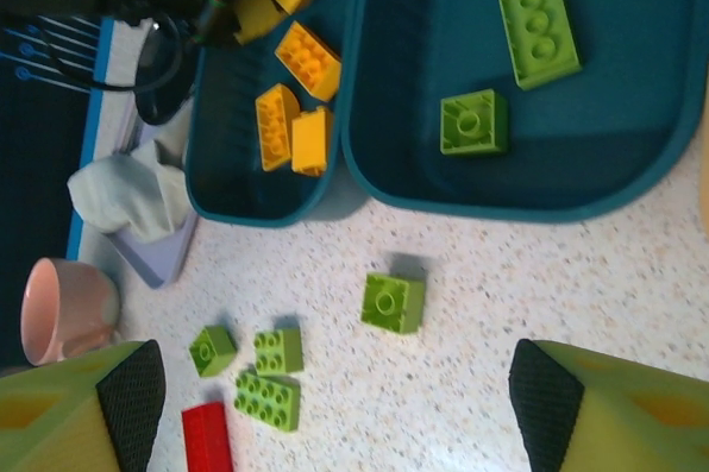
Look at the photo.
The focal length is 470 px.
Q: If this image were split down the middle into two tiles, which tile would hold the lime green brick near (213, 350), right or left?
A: left
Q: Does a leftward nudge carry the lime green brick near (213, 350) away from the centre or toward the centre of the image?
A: away from the centre
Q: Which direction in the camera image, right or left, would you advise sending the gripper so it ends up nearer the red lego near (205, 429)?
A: left
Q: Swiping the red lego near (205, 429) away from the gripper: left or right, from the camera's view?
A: left
